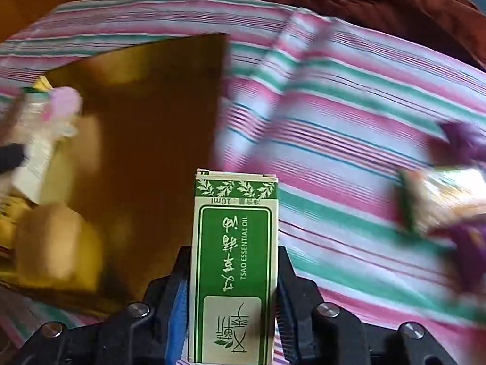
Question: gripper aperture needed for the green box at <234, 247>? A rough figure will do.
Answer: approximately 30 mm

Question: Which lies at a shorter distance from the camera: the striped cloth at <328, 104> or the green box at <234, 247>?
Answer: the green box

